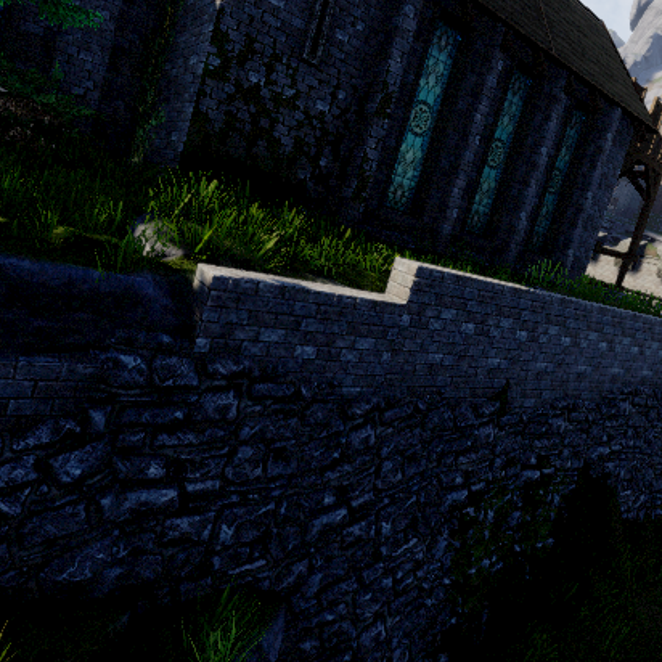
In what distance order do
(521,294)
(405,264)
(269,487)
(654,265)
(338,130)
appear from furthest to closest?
(654,265) → (338,130) → (521,294) → (405,264) → (269,487)

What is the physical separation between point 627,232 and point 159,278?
3166 inches

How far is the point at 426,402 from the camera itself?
27.8 feet

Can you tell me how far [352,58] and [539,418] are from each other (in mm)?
8446

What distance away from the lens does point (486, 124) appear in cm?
1297

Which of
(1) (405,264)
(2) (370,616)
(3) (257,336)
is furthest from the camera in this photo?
(2) (370,616)

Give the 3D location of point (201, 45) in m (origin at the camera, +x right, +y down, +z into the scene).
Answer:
(-2.45, -5.41, 9.15)

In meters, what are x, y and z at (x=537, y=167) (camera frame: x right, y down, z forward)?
(6.00, -4.75, 14.32)

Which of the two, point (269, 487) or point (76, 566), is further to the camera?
point (269, 487)

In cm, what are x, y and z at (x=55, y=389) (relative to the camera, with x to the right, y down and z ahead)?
(-273, 55, 526)

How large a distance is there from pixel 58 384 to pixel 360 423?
405 cm

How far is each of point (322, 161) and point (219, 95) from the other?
105 inches

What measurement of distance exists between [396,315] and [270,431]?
7.76 feet

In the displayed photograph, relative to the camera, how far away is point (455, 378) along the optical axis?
868 cm

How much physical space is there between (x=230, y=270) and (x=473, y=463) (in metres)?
5.77

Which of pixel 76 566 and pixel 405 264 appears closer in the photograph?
pixel 76 566

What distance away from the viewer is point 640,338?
12.0m

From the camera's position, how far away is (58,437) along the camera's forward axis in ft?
17.5

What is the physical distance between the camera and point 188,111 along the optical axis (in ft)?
30.5

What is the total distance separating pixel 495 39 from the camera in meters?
12.0

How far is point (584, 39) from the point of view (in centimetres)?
1490

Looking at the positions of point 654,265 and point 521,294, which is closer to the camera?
point 521,294

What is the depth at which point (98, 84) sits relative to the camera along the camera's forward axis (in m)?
10.6
